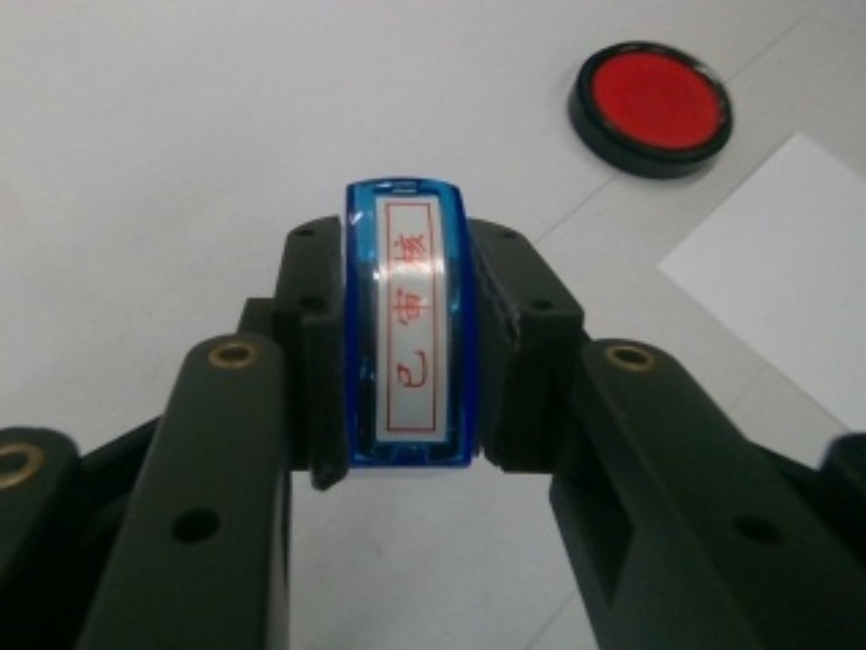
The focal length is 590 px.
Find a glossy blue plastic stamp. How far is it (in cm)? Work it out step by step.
Location: (409, 280)
Opposite edges: (409, 180), (409, 464)
Apparent span = 464 - 180 = 284 px
Actual span ~ 4.8 cm
Depth = focal length * actual span / apparent span = 590 * 4.8 / 284 = 10.0 cm
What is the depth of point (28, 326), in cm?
20.2
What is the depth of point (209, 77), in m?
0.256
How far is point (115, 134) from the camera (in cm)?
23.9
